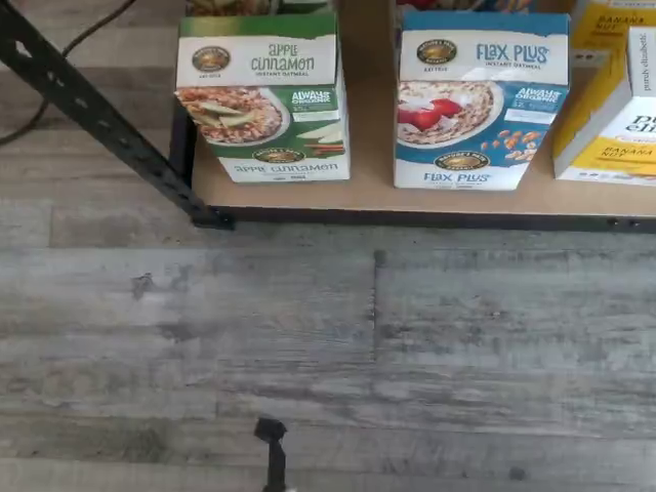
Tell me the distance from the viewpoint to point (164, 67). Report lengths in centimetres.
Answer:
78.5 cm.
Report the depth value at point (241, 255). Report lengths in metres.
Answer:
0.735 m.
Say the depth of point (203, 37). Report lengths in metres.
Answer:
0.480 m.
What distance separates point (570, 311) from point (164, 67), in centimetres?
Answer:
57.1 cm.
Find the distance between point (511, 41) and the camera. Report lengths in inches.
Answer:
18.0 in.
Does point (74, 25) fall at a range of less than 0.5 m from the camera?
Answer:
No.
